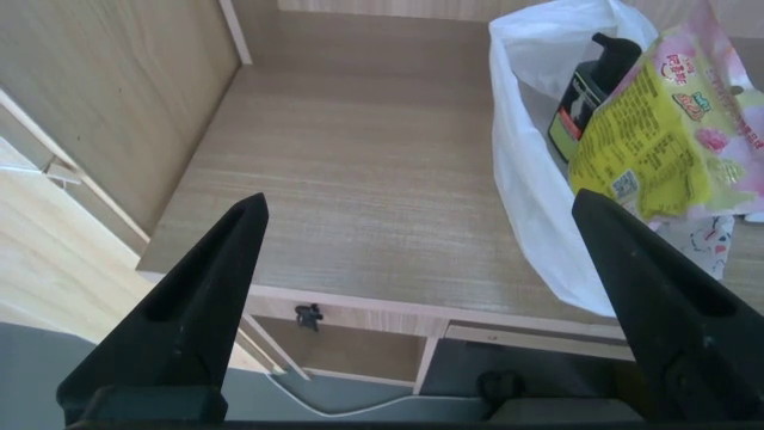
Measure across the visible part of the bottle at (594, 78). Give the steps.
Actual size ≈ 12.7 cm
Edges: (553, 141), (621, 38)
Size in pixels = √((621 - 553)² + (141 - 38)²) = 123 px
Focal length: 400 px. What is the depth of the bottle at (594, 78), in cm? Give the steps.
Depth = focal length · actual size / size in pixels = 400 · 12.7 / 123 = 41.3 cm
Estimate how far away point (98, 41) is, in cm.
33.3
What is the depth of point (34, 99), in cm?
28.7
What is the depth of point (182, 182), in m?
0.44
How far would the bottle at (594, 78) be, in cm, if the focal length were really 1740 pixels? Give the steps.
Depth = focal length · actual size / size in pixels = 1740 · 12.7 / 123 = 179.7 cm
